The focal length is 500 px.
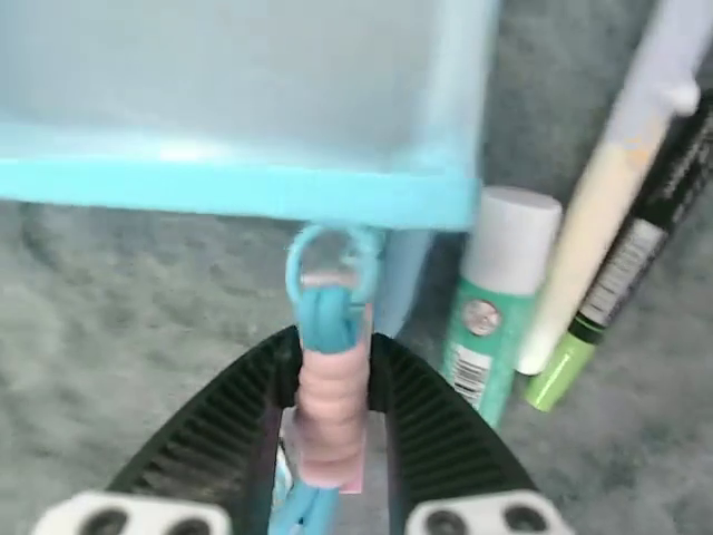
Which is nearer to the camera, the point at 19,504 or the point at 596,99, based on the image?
the point at 596,99

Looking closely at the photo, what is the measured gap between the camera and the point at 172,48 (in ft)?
0.443

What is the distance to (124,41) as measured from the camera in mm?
134

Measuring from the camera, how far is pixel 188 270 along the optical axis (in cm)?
15.5

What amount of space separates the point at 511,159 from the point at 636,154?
31 millimetres

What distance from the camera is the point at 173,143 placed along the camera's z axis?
0.462ft

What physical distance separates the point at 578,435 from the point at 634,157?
9.1cm

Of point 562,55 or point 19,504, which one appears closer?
point 562,55

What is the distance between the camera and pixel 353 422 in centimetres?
12.2

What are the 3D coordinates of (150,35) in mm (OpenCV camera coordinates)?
(-57, -62, 134)

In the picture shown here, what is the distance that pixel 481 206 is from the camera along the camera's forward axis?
139mm

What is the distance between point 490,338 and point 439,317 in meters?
0.018

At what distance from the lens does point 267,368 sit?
0.114 m

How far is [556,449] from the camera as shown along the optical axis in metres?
0.168

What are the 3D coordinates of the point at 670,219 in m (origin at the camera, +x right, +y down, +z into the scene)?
(0.083, -0.013, 0.138)

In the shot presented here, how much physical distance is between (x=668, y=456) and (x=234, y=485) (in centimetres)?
15.3

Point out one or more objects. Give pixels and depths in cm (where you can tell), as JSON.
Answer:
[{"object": "small turquoise ring", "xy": [331, 260]}, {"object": "turquoise cord", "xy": [325, 318]}, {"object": "pouch", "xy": [224, 190]}, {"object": "white cap", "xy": [513, 240], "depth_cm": 13.7}]
